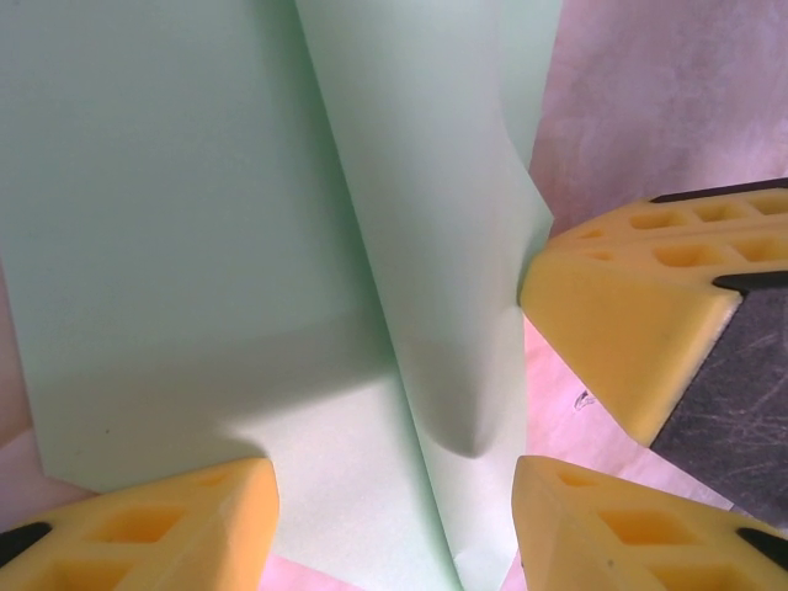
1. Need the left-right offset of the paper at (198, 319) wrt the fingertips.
2.9 cm to the left, roughly.
